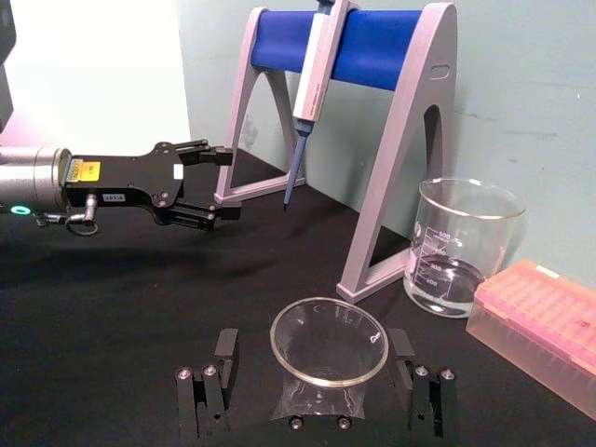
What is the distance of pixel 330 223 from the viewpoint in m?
0.53

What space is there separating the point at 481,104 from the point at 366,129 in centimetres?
16.9

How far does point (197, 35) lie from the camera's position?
86.2 cm

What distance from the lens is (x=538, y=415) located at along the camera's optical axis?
0.27 meters

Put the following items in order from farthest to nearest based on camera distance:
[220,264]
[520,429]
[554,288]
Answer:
[220,264]
[554,288]
[520,429]

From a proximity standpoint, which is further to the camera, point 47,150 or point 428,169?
point 428,169

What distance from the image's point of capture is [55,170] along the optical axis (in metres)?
0.30

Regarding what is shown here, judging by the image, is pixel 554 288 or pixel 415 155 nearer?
pixel 554 288

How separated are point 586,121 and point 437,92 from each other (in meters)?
0.13

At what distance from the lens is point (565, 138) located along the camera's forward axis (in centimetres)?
32.4

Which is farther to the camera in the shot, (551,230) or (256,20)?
(256,20)

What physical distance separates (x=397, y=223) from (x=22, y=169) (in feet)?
1.39

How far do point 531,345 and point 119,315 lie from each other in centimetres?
36.7

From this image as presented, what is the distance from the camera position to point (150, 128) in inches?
39.86

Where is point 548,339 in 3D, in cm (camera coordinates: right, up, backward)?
(19.9, -9.1, -28.5)

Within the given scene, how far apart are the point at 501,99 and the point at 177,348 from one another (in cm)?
38.6

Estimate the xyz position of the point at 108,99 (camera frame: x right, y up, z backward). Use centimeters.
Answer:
(-47.5, 31.7, -92.4)

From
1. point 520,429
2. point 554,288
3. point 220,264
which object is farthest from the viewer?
point 220,264

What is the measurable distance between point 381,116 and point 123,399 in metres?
0.43

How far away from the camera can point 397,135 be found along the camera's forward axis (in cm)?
32.2

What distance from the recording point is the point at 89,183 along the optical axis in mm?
312

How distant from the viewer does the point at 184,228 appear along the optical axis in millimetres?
500

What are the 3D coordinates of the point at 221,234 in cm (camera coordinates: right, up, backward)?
(-9.9, -1.4, -49.1)
